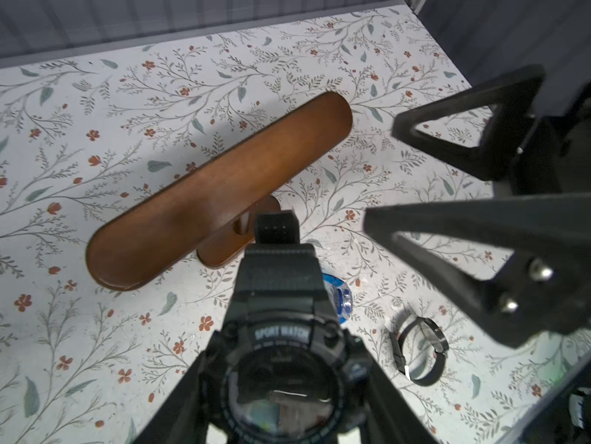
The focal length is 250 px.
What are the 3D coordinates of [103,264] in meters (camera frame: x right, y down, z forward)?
(-0.121, 0.025, 0.148)

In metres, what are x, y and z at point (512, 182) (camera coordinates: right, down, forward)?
(0.138, -0.024, 0.170)

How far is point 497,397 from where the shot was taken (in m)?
0.340

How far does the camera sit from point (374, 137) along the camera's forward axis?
445 millimetres

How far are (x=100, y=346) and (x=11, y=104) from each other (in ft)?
1.110

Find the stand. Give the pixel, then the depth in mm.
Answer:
(219, 184), 182 mm

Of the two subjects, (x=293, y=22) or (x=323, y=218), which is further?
(x=293, y=22)

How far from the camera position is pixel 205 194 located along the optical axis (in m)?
0.176

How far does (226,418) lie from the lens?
69 mm

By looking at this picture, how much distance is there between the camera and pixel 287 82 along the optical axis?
0.444m

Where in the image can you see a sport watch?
(280,345)

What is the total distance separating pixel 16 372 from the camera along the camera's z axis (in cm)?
23.1

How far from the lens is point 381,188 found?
0.412 metres

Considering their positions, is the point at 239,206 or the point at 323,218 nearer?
the point at 239,206

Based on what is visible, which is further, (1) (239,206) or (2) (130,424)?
(2) (130,424)

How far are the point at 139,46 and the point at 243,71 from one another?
0.568 feet

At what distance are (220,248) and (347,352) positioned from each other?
0.255 m

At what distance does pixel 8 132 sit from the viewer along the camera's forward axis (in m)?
0.304

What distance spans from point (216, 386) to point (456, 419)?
381mm
